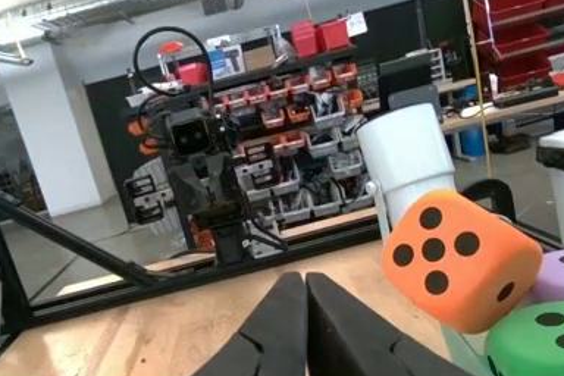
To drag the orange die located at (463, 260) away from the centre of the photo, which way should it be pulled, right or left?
Right
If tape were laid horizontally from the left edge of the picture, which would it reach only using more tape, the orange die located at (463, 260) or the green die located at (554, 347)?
The green die
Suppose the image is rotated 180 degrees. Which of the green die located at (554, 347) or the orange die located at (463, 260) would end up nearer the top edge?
The green die
